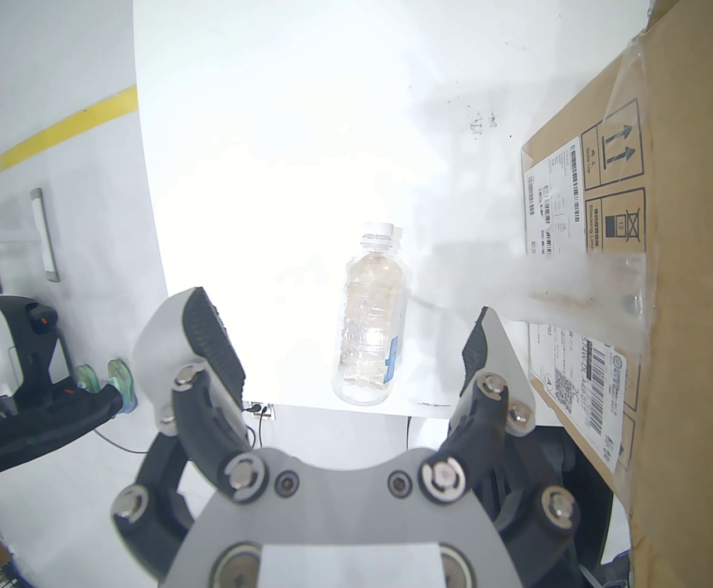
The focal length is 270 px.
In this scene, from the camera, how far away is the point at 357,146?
0.908 feet

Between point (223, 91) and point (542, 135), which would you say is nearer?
point (542, 135)

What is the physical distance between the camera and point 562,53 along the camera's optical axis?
215mm

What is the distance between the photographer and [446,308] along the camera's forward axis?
0.944ft

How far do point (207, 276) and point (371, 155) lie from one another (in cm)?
25.7

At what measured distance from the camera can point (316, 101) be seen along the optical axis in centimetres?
27.7

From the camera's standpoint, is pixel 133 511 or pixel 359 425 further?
pixel 359 425

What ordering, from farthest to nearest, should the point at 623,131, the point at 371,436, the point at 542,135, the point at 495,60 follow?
the point at 371,436 > the point at 495,60 > the point at 542,135 > the point at 623,131

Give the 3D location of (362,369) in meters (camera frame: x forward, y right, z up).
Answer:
(0.276, 0.016, -0.075)

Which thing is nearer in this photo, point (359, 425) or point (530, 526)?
point (530, 526)

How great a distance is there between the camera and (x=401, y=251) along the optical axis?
288 mm

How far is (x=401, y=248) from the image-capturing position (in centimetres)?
28.7

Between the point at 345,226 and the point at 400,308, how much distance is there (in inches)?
4.32

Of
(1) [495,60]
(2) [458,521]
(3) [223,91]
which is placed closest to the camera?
(2) [458,521]

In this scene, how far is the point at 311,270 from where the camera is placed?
0.317 meters

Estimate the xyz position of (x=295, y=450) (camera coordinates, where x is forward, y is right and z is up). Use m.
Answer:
(1.140, -0.227, -0.669)

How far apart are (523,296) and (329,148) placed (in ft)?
0.837

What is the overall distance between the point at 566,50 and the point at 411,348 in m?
0.323

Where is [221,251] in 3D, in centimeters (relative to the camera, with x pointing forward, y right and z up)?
(34.1, -16.3, 5.8)

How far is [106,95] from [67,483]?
8.030 feet

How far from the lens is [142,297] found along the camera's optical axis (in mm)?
1191

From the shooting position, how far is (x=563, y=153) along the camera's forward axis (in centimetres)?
16.2

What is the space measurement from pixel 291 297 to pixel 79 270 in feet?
5.173
